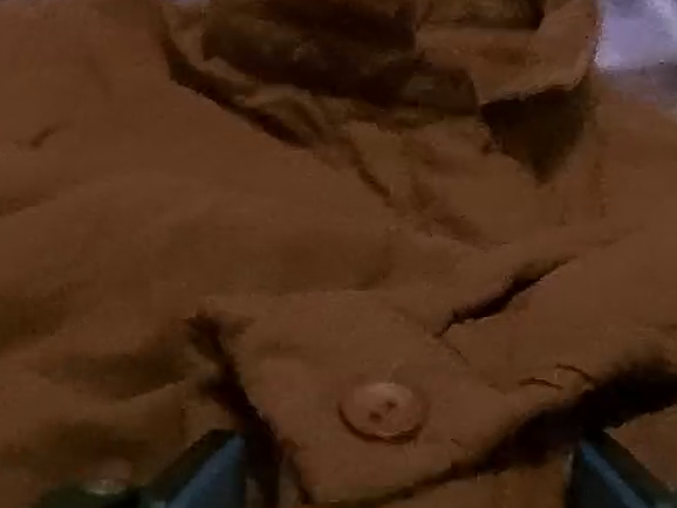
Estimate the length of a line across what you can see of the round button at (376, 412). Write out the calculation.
True span ≈ 1.4 cm
Edges: (340, 412), (424, 412)
Apparent span = 424 − 340 = 84 px
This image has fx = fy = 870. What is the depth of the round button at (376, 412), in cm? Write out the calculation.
Depth = focal length × true span / apparent span = 870 × 1.4 / 84 = 14.5 cm
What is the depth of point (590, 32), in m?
0.305
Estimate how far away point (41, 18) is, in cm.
26.8
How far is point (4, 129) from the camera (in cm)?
22.6
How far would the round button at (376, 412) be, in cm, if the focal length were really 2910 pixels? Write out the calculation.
Depth = focal length × true span / apparent span = 2910 × 1.4 / 84 = 48.5 cm
